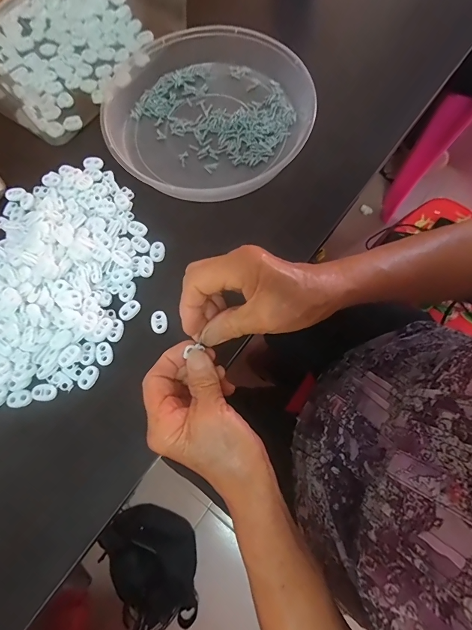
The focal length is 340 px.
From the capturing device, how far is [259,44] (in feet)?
1.348

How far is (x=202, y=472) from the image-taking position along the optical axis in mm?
230

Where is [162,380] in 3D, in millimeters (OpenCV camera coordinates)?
(-54, 48, 250)

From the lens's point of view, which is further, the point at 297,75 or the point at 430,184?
the point at 430,184

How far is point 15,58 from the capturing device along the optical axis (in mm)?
462

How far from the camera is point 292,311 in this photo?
0.792ft

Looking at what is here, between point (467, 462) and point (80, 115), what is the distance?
529 mm

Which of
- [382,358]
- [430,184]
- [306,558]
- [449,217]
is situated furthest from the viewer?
[430,184]

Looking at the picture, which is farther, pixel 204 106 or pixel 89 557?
pixel 89 557

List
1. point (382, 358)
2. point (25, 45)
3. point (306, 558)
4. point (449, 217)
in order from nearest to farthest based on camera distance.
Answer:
point (306, 558)
point (382, 358)
point (25, 45)
point (449, 217)

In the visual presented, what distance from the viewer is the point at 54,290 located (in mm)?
331

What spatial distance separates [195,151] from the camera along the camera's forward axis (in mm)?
400

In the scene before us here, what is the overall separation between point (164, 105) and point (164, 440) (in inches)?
15.76

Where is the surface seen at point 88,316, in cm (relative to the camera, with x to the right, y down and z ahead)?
(-13.9, 0.1, 32.1)

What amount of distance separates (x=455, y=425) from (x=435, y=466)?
0.104 ft

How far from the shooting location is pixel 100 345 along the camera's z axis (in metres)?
0.329

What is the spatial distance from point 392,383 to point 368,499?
112mm

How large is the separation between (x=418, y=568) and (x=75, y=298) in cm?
33.8

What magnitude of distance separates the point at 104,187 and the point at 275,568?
39.5 centimetres

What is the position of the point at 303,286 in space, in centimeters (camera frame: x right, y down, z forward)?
(4.8, -2.0, 24.1)

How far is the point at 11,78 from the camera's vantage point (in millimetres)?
452

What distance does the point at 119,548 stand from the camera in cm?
89.7

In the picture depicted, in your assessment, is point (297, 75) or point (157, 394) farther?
point (297, 75)
